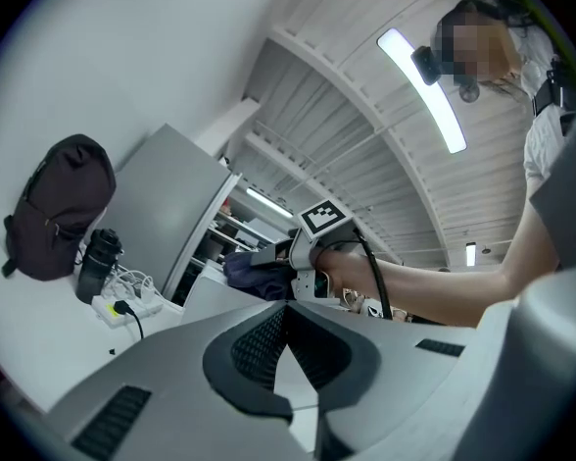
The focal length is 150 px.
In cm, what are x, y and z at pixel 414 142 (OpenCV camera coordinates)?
(151.9, -104.4, 127.4)

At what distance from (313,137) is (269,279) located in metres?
2.18

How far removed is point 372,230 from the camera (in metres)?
3.36

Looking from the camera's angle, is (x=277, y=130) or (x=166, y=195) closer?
(x=166, y=195)

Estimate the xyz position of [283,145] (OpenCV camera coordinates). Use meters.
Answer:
(-0.073, -1.379, 2.195)

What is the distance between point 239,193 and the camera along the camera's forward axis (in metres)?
3.78

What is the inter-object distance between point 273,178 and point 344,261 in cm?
314.7

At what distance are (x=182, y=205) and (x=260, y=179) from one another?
113.89 inches

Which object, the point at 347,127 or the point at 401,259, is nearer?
the point at 347,127

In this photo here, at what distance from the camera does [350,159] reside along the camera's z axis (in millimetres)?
1945

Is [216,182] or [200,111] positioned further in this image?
[200,111]

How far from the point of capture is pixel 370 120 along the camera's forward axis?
1.16 meters

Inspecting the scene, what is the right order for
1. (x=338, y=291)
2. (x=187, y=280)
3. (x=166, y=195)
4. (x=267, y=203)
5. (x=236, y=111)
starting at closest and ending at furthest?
1. (x=338, y=291)
2. (x=166, y=195)
3. (x=236, y=111)
4. (x=187, y=280)
5. (x=267, y=203)

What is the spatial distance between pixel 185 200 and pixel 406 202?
302.4 centimetres

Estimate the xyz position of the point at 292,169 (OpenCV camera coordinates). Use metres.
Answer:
(0.075, -1.060, 2.432)

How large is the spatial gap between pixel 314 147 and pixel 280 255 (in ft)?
7.34

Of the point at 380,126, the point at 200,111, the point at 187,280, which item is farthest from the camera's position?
the point at 187,280

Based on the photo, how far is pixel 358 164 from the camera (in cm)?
196.7

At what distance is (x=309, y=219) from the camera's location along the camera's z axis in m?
0.21

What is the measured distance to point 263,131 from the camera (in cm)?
205.8

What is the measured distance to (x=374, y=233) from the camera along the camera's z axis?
3399mm

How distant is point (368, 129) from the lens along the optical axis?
56.84 inches

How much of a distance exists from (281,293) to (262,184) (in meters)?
3.57
